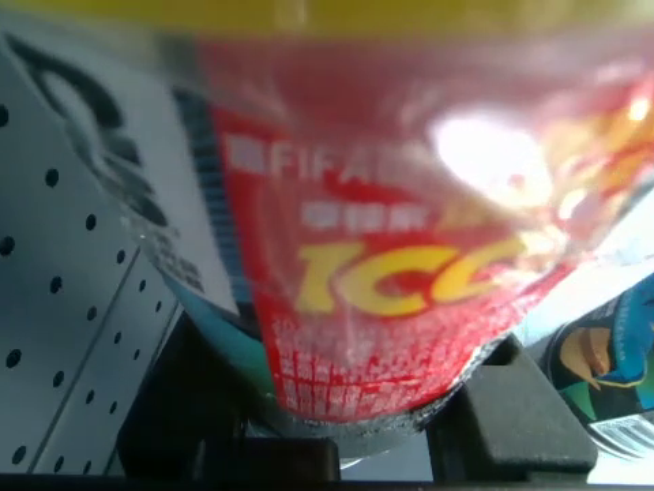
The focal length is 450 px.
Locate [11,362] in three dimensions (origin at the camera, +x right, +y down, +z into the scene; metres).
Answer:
(-0.093, 0.034, 0.123)

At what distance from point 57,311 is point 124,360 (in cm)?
5.6

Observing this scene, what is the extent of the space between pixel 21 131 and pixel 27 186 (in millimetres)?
15

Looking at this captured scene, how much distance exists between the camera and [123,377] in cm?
18.7

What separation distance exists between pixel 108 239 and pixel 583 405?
199 mm

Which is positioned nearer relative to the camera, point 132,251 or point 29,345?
point 29,345

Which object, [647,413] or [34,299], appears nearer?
[34,299]

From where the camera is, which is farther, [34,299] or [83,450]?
[83,450]

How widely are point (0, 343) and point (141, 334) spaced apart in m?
0.08

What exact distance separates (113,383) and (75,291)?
0.06m

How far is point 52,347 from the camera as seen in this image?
0.14 m

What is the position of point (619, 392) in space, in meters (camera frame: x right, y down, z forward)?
(0.109, 0.055, 0.173)

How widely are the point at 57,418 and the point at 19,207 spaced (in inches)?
3.11

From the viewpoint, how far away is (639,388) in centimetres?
16.6

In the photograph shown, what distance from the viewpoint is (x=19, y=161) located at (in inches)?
4.37

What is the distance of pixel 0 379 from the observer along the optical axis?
0.388ft

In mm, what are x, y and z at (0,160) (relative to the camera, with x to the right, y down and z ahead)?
(-82, -21, 105)

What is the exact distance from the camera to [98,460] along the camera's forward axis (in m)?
0.18

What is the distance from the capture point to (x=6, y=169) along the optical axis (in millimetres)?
107

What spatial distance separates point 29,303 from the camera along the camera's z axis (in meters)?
0.12

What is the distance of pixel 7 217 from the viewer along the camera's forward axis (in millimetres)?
110
